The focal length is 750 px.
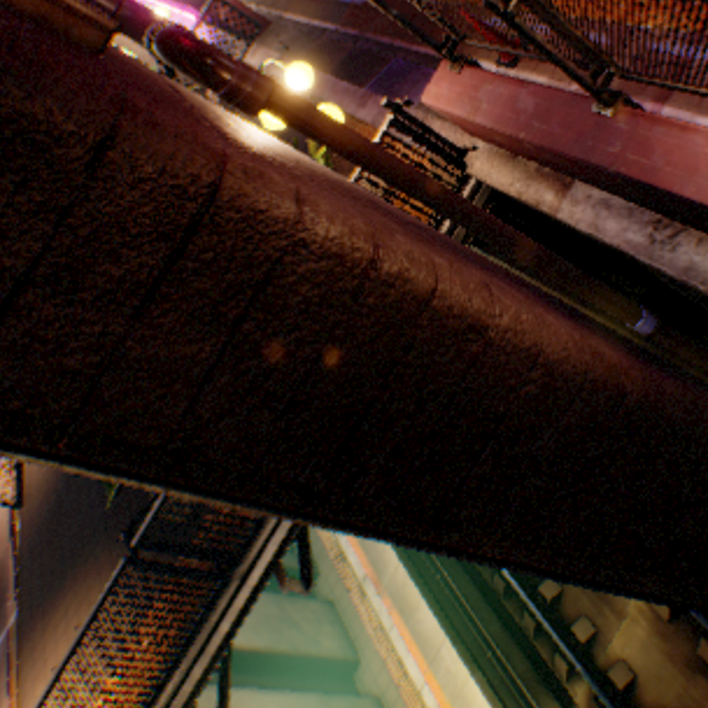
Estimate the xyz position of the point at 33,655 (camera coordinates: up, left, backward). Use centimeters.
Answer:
(-405, 434, -1240)

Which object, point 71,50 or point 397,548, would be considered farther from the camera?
point 397,548

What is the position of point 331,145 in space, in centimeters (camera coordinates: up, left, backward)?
(130, 12, -452)

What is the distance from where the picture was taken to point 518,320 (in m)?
3.95

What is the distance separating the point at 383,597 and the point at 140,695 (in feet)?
24.7

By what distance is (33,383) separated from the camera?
3.09 metres

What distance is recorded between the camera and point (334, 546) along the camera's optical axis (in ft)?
59.3

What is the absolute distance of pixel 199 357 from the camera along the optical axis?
3284 millimetres

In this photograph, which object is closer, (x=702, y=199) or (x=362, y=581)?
(x=702, y=199)

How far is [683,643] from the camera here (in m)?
12.0

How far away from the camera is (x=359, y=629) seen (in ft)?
54.1

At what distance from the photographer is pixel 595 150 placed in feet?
16.4

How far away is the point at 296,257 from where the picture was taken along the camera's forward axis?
10.6 ft

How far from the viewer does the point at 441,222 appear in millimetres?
7729

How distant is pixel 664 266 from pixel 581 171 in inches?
39.4

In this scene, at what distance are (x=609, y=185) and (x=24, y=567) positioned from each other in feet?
40.3

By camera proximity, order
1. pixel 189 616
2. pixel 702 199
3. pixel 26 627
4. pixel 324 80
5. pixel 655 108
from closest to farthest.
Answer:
pixel 702 199
pixel 655 108
pixel 189 616
pixel 324 80
pixel 26 627

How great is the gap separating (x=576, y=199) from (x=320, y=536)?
1390 cm

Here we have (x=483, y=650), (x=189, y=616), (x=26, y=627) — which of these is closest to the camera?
(x=189, y=616)

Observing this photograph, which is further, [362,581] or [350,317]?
[362,581]

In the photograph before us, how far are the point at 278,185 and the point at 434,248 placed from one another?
3.67ft

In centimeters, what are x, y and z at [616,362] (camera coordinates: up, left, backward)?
(-4, -162, -447)

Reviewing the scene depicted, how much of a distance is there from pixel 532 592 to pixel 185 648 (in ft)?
25.0
